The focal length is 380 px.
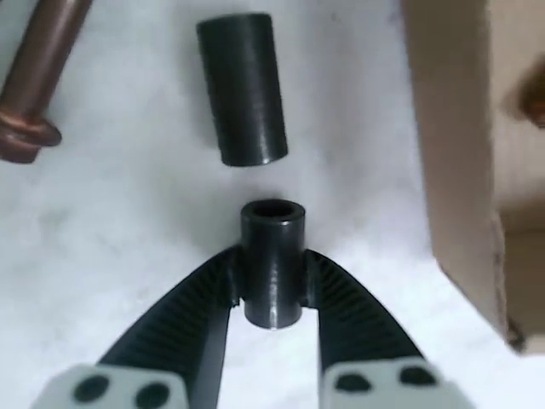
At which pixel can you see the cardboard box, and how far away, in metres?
(451,153), 0.116 metres

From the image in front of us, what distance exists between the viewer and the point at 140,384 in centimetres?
7.3

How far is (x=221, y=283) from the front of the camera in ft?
0.37

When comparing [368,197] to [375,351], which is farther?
[368,197]

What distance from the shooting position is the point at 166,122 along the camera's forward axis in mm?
120

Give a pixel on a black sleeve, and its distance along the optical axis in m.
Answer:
[272, 231], 0.116 m

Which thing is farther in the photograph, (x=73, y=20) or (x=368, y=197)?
(x=368, y=197)

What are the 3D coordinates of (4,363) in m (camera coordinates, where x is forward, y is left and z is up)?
(0.144, 0.104, -0.060)

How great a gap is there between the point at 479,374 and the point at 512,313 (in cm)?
9.0

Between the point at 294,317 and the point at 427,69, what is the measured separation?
88 millimetres

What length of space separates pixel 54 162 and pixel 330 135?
0.290 feet

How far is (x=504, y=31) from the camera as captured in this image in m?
0.13

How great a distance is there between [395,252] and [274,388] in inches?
3.23

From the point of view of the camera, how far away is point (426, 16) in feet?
0.35

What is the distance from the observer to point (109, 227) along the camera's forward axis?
0.13 m

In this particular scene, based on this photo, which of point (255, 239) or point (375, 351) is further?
point (255, 239)

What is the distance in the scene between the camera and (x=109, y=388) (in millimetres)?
73

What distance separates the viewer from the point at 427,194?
0.15m

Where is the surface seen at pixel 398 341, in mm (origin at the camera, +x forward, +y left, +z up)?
(89, -27, -31)
